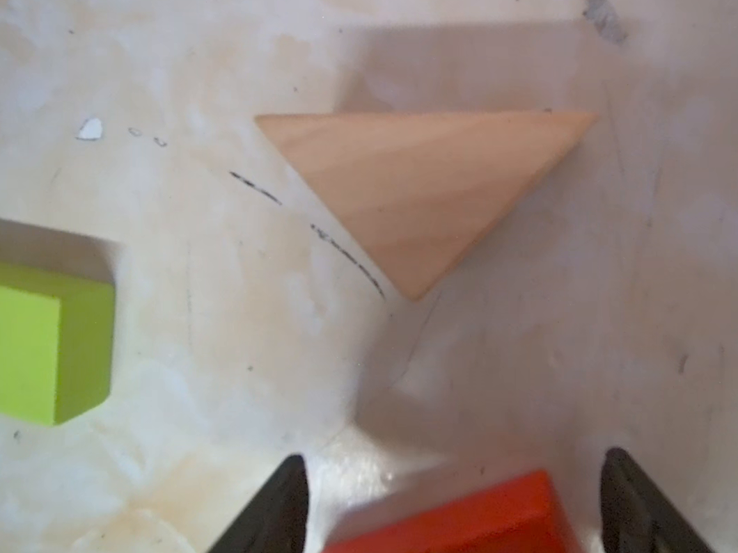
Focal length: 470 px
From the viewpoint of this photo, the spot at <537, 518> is 0.09 meters away.
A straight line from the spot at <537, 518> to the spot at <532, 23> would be 0.09 meters long.
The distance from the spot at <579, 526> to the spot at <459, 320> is 0.05 meters.
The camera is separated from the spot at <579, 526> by 0.10 meters.
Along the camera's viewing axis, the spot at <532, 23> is 0.09 meters out.
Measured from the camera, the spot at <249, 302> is 0.12 meters away.
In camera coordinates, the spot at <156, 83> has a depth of 0.12 meters.
